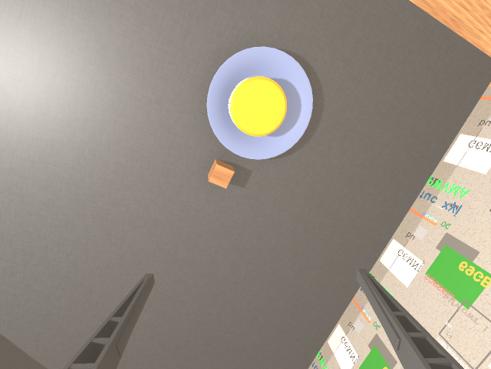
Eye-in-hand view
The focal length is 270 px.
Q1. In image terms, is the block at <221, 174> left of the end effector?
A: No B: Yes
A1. B

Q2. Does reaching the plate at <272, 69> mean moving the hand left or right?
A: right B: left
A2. A

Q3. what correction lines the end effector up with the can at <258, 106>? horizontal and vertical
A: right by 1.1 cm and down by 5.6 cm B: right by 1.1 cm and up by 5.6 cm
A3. B

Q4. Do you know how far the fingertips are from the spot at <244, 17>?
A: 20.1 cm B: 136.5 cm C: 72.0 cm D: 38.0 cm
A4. D

